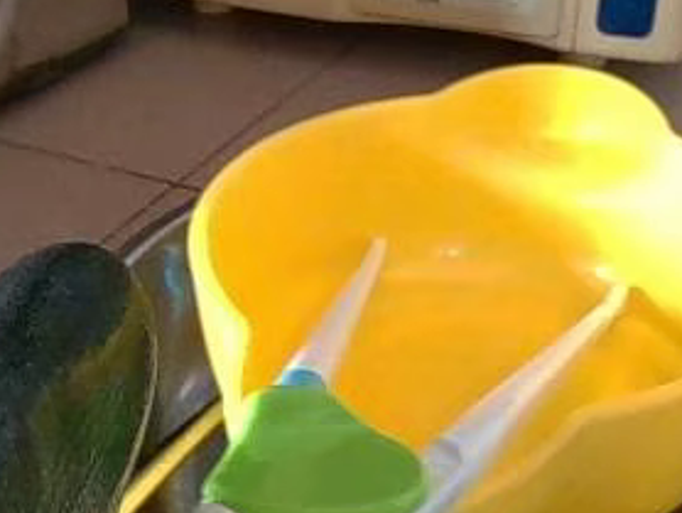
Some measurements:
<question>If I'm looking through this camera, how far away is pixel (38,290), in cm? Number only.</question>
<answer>9</answer>
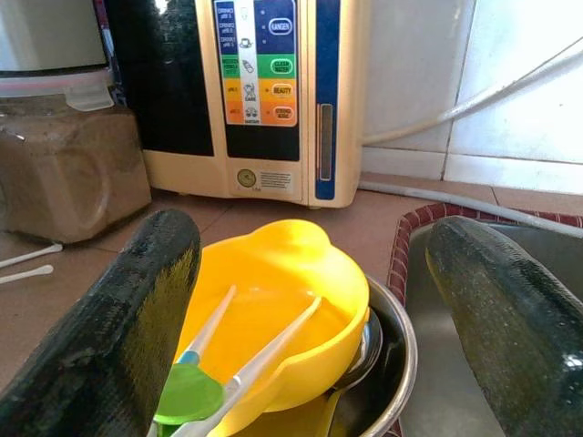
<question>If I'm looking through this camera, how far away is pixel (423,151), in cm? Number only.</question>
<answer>47</answer>
